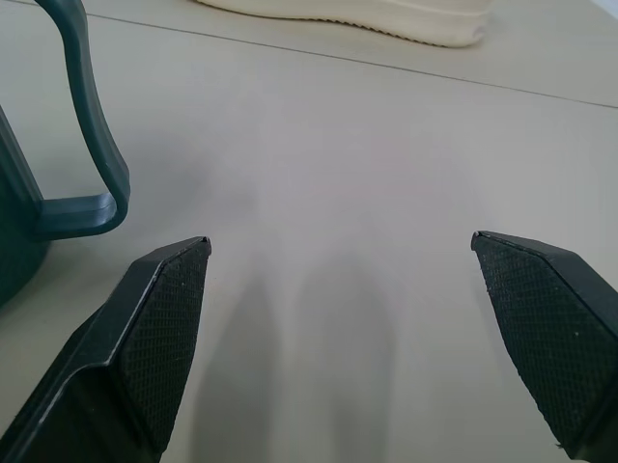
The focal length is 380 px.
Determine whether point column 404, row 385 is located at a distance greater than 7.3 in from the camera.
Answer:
No.
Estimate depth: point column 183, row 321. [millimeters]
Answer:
80
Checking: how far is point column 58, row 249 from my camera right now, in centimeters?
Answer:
12.8
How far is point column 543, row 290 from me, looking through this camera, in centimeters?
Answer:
7.2
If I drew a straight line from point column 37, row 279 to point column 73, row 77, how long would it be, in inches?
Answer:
2.7
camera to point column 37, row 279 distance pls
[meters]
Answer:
0.121
